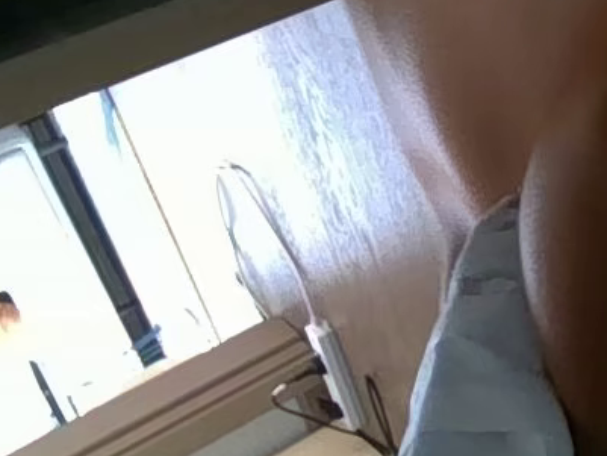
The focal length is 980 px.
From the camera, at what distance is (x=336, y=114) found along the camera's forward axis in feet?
4.345

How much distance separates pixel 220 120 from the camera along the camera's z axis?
73.55 inches

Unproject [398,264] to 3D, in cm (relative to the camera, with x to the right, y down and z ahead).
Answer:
(13.1, 4.9, 132.3)

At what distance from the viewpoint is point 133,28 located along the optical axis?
78.0 centimetres

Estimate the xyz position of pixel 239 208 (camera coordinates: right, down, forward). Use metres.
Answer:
(-0.117, -0.037, 1.991)

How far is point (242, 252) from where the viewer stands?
2.120m

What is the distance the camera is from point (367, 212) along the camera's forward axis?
1.364m

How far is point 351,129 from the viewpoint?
129.6 cm

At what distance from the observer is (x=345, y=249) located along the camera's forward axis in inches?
59.31

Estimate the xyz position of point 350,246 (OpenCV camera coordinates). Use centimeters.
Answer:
(7.3, 2.8, 147.1)

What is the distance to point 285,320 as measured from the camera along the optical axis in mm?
1968

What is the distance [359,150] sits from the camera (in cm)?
130.0
